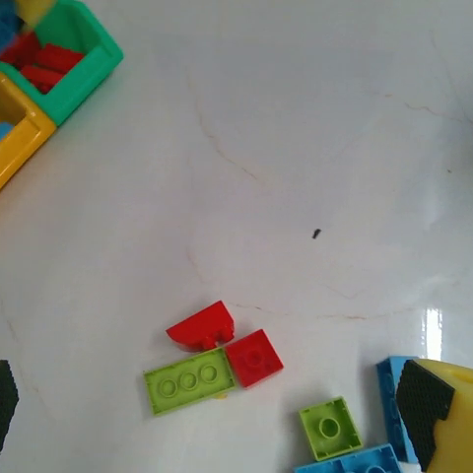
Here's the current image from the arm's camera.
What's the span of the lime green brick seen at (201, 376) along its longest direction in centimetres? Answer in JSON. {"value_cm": 6}
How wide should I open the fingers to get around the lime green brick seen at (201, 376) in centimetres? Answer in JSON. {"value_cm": 3}
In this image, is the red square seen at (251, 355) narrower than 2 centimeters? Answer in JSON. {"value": false}
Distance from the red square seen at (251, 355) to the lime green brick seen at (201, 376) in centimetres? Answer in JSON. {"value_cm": 4}
